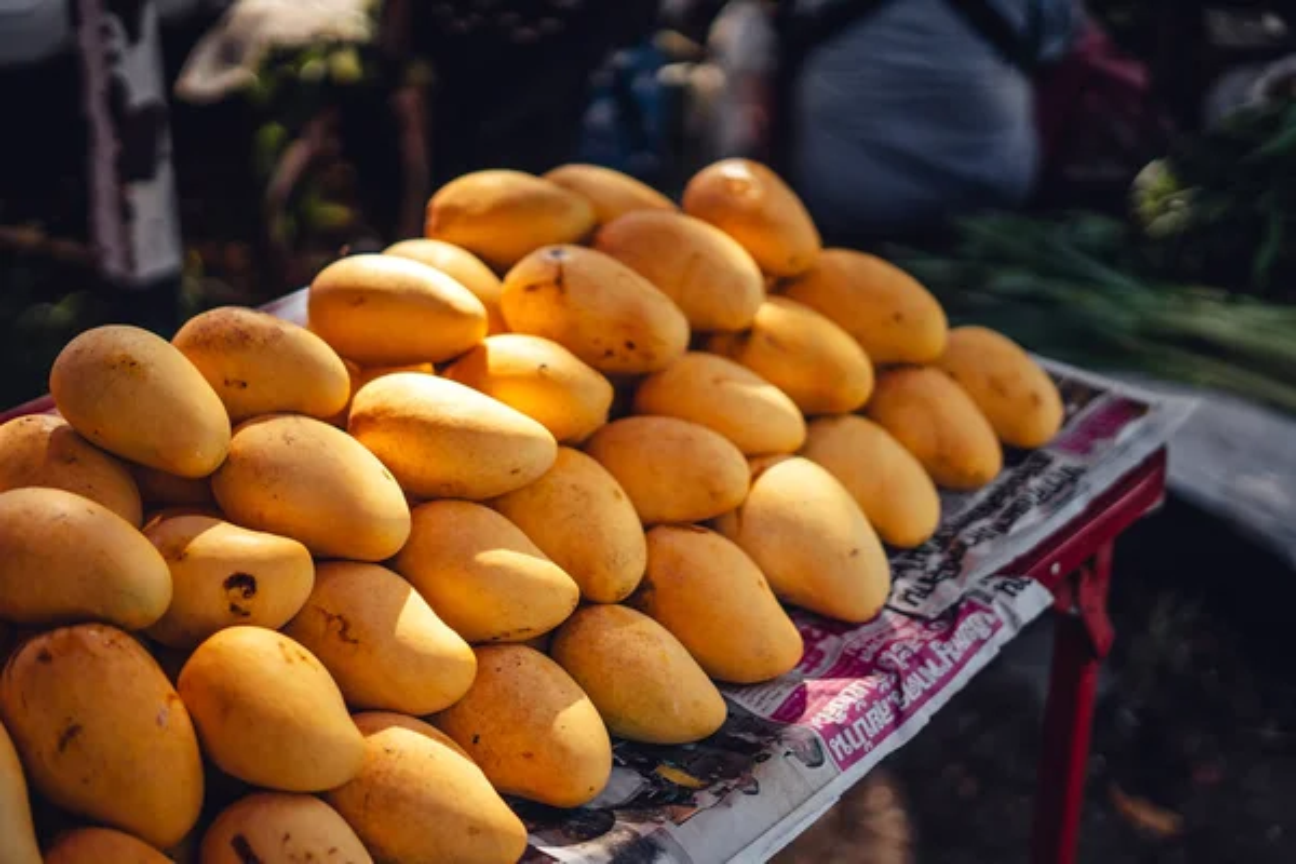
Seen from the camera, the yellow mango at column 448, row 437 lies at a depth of 123 centimeters.
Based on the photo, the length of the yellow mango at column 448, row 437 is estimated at 12 centimeters.
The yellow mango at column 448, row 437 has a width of 7 centimeters.
